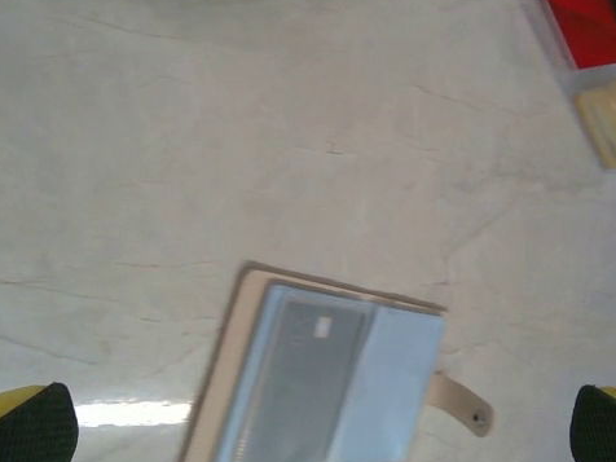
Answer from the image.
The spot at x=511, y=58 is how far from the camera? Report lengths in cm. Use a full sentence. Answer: The depth of the spot at x=511, y=58 is 31.6 centimetres.
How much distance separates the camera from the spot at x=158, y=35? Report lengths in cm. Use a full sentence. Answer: From the viewpoint of this photo, the spot at x=158, y=35 is 19.2 centimetres away.
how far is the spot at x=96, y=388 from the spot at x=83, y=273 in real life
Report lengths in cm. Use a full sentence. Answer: Taking depth into account, the spot at x=83, y=273 and the spot at x=96, y=388 are 4.9 centimetres apart.
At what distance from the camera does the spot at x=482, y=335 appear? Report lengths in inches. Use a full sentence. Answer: From where the picture was taken, the spot at x=482, y=335 is about 14.2 inches away.
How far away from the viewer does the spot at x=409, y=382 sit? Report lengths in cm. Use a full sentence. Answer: From the lens, the spot at x=409, y=382 is about 30.8 centimetres away.
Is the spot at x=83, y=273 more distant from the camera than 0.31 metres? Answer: no
